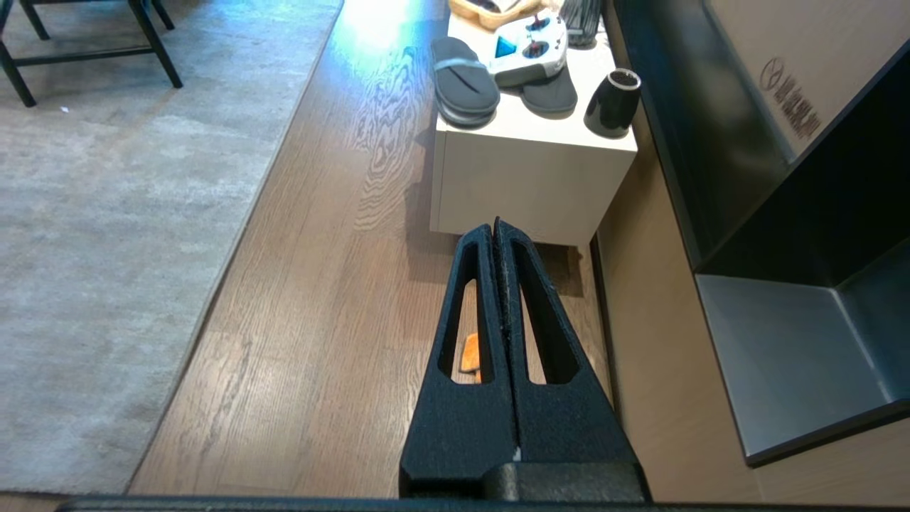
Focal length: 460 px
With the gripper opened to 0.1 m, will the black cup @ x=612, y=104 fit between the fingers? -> yes
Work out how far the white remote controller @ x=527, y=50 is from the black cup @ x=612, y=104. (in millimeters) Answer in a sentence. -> As the crow flies, the white remote controller @ x=527, y=50 to the black cup @ x=612, y=104 is 209 mm.
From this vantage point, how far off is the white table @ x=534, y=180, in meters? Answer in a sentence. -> The estimated depth of the white table @ x=534, y=180 from the camera is 0.938 m.
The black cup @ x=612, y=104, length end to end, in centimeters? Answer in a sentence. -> The physical length of the black cup @ x=612, y=104 comes to roughly 12.6 cm.
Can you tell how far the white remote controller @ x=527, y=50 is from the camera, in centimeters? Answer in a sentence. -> The camera is separated from the white remote controller @ x=527, y=50 by 91.6 cm.
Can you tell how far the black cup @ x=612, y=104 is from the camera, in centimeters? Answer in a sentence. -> Along the camera's viewing axis, the black cup @ x=612, y=104 is 84.4 cm out.
